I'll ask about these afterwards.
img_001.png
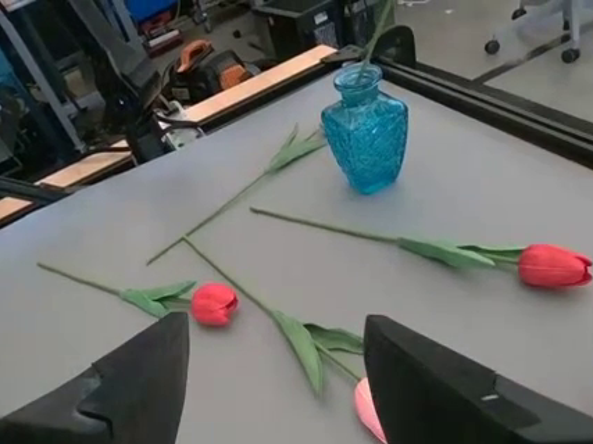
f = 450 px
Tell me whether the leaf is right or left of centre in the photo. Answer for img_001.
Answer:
right
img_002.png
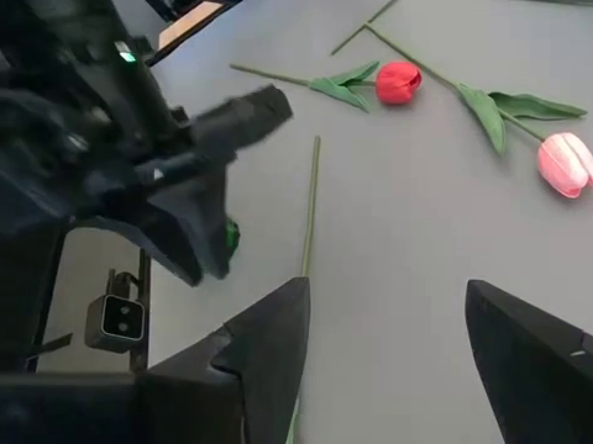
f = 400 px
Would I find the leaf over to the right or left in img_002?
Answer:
right
